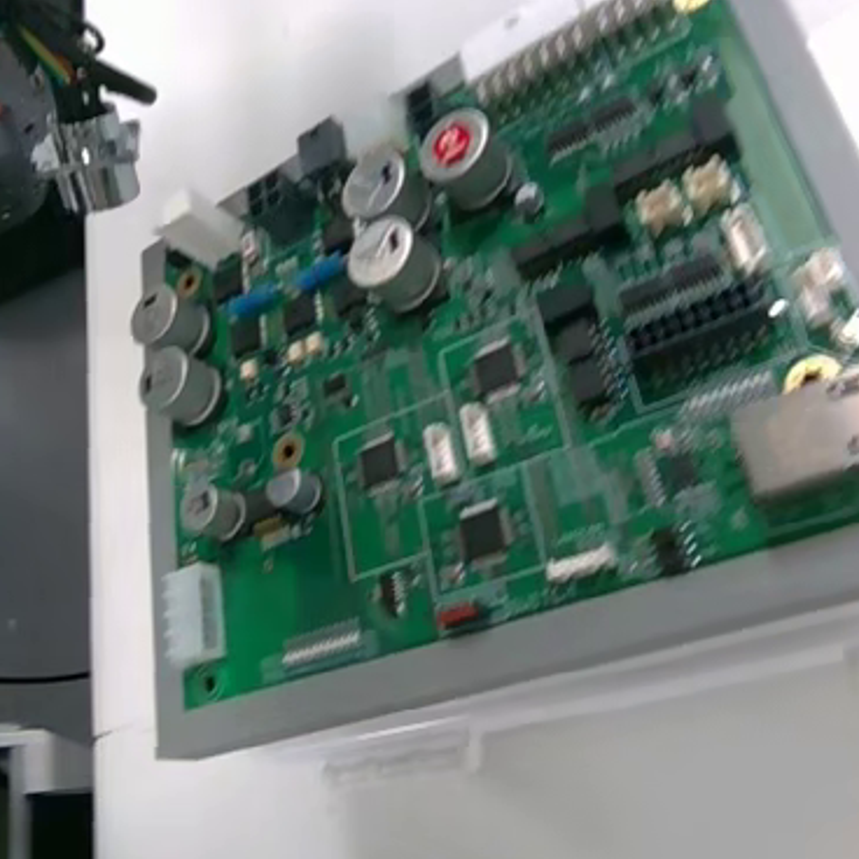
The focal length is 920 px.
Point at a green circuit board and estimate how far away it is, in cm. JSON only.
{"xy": [624, 435], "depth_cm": 18.5}
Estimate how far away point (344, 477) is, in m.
0.221
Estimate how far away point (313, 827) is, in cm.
38.0
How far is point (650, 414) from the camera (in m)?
0.183
